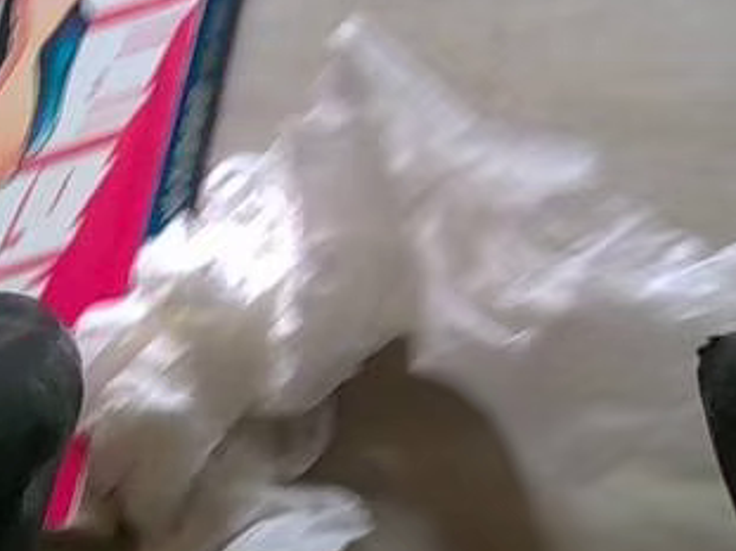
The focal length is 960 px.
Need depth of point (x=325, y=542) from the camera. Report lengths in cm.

14 cm

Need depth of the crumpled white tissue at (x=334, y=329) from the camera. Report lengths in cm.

13 cm

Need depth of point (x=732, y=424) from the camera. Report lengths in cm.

9 cm

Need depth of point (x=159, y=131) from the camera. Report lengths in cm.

17 cm

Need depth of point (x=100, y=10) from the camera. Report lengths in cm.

18 cm

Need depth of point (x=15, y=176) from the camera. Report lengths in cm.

17 cm

